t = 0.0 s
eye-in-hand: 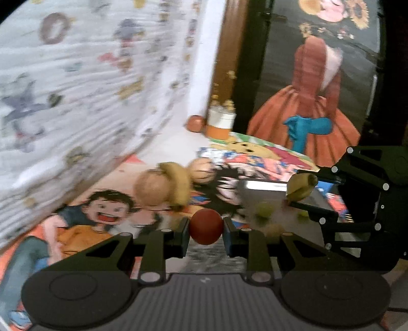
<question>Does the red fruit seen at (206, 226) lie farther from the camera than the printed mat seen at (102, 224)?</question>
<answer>No.</answer>
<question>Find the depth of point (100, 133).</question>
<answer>221 millimeters.</answer>
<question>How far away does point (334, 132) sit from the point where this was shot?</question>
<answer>760 millimeters.</answer>
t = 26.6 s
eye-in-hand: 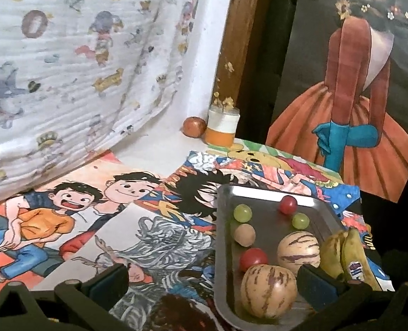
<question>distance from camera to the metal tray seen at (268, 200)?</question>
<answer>443 millimeters.</answer>
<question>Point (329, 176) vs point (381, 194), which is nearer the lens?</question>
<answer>Point (329, 176).</answer>
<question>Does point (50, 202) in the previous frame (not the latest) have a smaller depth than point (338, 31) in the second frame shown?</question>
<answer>Yes.</answer>
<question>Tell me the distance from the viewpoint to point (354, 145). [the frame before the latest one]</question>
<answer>751 millimeters.</answer>
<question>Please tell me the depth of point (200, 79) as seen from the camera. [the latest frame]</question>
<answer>774 millimeters.</answer>
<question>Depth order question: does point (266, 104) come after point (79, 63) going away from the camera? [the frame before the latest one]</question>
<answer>Yes.</answer>
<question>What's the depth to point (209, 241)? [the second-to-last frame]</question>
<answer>137 millimeters.</answer>
